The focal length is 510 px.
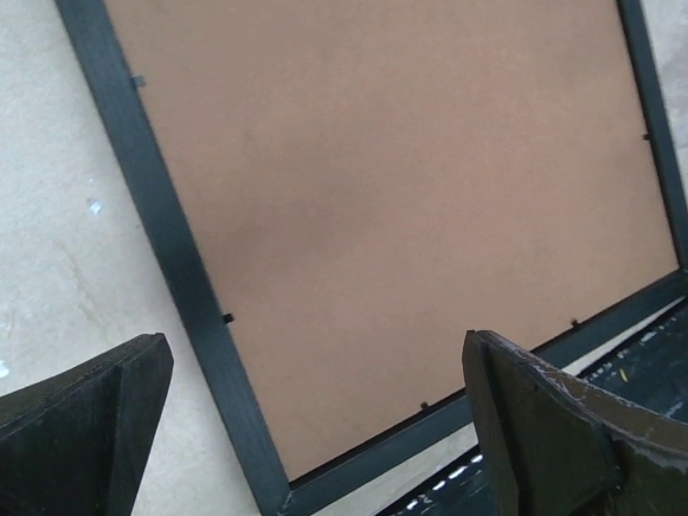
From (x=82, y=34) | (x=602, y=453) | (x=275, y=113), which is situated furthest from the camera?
(x=275, y=113)

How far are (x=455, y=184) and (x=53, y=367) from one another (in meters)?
0.231

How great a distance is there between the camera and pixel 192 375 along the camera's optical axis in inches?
10.30

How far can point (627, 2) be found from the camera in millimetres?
330

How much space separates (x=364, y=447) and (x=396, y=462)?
0.071 ft

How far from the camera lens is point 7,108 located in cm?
22.8

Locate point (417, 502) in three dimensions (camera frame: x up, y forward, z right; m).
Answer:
(-0.150, 0.311, 0.045)

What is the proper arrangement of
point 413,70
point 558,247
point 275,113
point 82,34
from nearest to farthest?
point 82,34, point 275,113, point 413,70, point 558,247

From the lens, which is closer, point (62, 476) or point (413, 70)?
point (62, 476)

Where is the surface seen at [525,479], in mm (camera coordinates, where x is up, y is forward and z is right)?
(-47, 108, 39)

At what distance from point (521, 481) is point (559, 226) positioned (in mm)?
245

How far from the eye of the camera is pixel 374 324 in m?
0.280

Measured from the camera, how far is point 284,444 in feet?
0.856

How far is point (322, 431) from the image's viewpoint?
0.884ft

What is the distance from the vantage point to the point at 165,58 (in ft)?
0.796

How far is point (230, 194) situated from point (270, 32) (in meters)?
0.088

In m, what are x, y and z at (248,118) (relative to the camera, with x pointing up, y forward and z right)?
(0.071, 0.259, -0.049)

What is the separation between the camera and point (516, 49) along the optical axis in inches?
12.11

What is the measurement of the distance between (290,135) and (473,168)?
11.0cm

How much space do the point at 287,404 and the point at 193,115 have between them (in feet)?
0.498

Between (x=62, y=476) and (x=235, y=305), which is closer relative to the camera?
(x=62, y=476)

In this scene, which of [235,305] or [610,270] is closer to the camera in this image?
[235,305]

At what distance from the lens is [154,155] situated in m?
0.234
